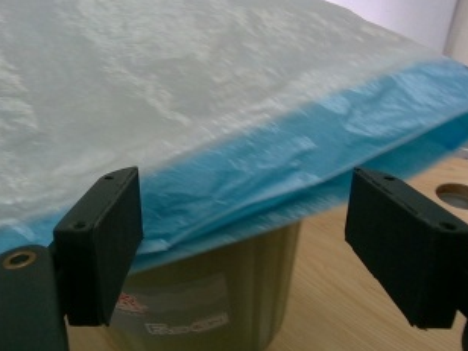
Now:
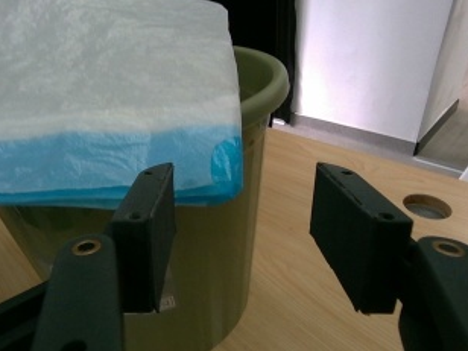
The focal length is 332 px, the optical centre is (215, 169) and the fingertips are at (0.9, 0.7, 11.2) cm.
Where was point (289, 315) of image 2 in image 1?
[332, 318]
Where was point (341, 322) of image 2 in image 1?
[387, 324]
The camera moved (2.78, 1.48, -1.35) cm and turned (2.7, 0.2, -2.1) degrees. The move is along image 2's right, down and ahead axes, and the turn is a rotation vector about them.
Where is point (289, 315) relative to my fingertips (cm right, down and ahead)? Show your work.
Same point in image 1: (332, 318)
Lens distortion: small
Corrected for the turn = (332, 318) rotated by (-2.7, -0.2, 2.1) degrees = (327, 341)
Parallax in x = 327 - 289 = 38 px
Pixels from centre = 327 - 215 = 112 px
Depth = (focal length × move right - pixels from centre × move ahead) / parallax = (332 × 2.78 - 112 × (-1.35)) / 38 = (922.96 - (-151.2)) / 38 = 1074.16 / 38 = 28.3 cm
Right of the camera ≈ 6.4 cm
Down from the camera ≈ 12.5 cm
From the fingertips = (right, down, depth) - fingertips = (6.4, 12.5, 28.3) - (0.9, 0.7, 11.2) = (5.5, 11.8, 17.1) cm
Would the fingertips close on that exact spot? no
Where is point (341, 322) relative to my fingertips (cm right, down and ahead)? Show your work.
Same point in image 1: (387, 324)
Lens distortion: small
Corrected for the turn = (387, 324) rotated by (-2.7, -0.2, 2.1) degrees = (383, 350)
Parallax in x = 383 - 341 = 42 px
Pixels from centre = 383 - 215 = 168 px
Depth = (focal length × move right - pixels from centre × move ahead) / parallax = (332 × 2.78 - 168 × (-1.35)) / 42 = (922.96 - (-226.8)) / 42 = 1149.76 / 42 = 27.4 cm
Right of the camera ≈ 10.5 cm
Down from the camera ≈ 12.8 cm
From the fingertips = (right, down, depth) - fingertips = (10.5, 12.8, 27.4) - (0.9, 0.7, 11.2) = (9.6, 12.1, 16.2) cm
Would the fingertips close on that exact spot? no
